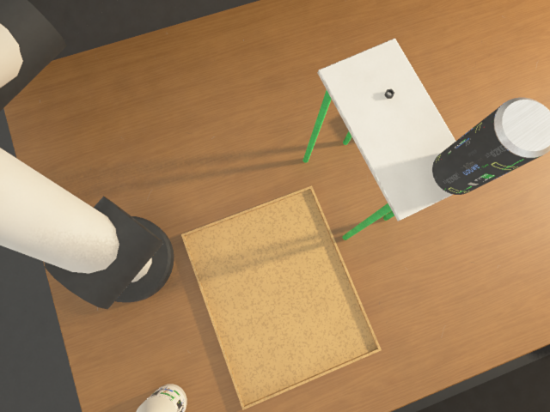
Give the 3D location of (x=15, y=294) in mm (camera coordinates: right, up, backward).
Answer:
(-962, -329, -1556)

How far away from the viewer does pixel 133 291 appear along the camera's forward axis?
2.220 feet

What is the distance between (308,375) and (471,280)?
0.330 meters

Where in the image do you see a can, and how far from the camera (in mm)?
(494, 147), 351 mm

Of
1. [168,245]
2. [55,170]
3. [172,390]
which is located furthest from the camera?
[55,170]

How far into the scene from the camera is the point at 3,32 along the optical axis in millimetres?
460

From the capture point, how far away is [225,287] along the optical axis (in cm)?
71.6

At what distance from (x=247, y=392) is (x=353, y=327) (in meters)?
0.205

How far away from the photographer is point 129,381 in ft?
2.231

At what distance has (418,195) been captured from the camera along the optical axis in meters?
0.465

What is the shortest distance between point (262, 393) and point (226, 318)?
13.4 cm

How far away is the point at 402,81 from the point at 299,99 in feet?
1.076

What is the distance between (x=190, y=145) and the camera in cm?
77.0

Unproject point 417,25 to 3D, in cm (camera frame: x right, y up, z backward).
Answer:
(28.6, 36.4, -84.5)

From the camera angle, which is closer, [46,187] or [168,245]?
[46,187]

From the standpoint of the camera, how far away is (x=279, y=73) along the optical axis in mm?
810

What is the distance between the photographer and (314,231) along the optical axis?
743 mm

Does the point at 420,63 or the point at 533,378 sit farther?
the point at 533,378
